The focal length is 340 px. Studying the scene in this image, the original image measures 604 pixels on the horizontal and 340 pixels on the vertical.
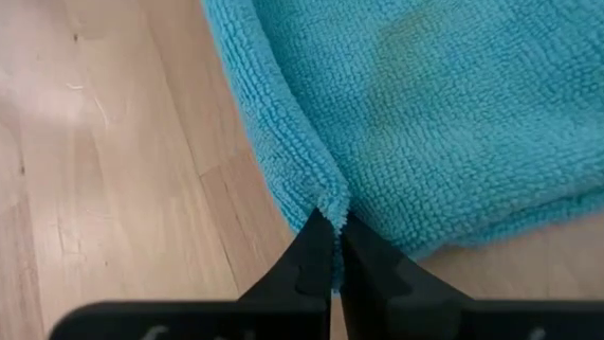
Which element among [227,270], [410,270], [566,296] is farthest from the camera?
[227,270]

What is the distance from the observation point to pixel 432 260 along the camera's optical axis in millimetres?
117

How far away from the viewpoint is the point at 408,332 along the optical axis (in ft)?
0.152

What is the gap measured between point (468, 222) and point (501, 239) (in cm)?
2.0

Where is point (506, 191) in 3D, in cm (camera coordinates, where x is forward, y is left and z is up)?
(10.0, -6.0, -0.6)

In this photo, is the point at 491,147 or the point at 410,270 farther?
the point at 491,147

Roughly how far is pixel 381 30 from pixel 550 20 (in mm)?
55

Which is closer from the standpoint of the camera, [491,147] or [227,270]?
[491,147]

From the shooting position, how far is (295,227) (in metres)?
0.109

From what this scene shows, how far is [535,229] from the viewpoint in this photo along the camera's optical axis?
0.358 ft

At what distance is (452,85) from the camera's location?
11.7 cm

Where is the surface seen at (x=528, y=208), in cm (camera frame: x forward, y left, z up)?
(10.7, -7.2, -1.2)

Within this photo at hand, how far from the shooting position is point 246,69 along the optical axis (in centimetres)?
11.8

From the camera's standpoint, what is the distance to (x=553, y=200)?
105 mm

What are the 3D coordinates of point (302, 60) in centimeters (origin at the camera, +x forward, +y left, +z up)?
(13.2, 0.0, 4.2)

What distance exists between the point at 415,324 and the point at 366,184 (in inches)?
2.72

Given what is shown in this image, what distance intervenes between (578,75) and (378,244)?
8.7 centimetres

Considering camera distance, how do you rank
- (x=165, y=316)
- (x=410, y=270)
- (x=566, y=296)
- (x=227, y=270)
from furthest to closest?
1. (x=227, y=270)
2. (x=566, y=296)
3. (x=410, y=270)
4. (x=165, y=316)

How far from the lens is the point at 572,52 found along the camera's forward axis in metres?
0.106

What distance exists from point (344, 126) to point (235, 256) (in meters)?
0.064

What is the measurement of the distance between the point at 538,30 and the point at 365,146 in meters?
0.070

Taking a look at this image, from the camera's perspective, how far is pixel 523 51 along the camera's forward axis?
0.113 metres

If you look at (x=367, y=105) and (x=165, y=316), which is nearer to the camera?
(x=165, y=316)
